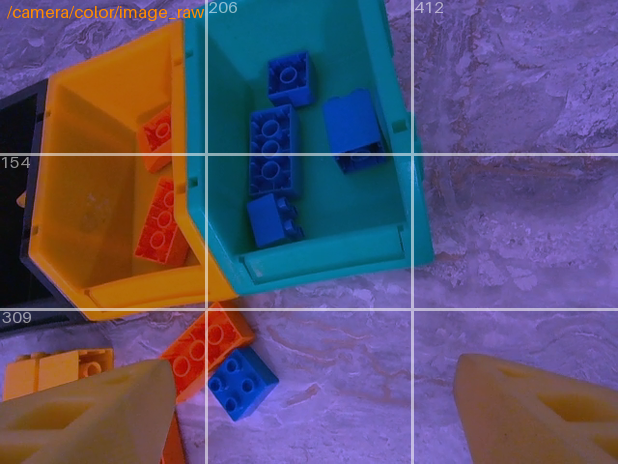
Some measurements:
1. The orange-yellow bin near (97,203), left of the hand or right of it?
left
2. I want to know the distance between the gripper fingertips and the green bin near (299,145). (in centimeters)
~20.4 cm
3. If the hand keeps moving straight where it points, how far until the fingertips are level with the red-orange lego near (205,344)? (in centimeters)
~12.3 cm
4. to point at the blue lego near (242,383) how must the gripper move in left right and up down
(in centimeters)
left by 4.2 cm; down by 11.0 cm
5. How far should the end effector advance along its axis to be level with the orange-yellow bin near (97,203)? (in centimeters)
~19.8 cm
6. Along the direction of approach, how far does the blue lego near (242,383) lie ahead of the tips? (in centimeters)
~10.0 cm
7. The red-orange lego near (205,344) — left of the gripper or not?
yes
